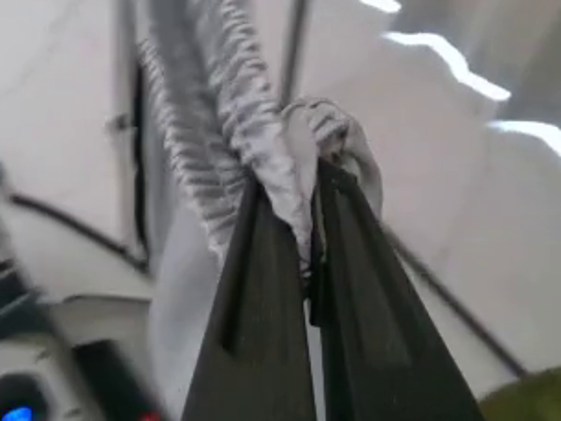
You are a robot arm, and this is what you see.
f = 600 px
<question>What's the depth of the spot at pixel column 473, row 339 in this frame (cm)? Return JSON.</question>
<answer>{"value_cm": 113.5}</answer>
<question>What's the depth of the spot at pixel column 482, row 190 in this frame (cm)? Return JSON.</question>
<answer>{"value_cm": 137.4}</answer>
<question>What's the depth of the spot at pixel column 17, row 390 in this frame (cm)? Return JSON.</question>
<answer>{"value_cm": 49.0}</answer>
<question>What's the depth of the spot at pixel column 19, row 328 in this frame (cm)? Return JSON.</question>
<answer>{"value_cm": 52.6}</answer>
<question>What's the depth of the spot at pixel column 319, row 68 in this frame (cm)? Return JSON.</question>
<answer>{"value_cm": 156.7}</answer>
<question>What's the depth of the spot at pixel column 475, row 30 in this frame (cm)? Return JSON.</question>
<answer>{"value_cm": 153.6}</answer>
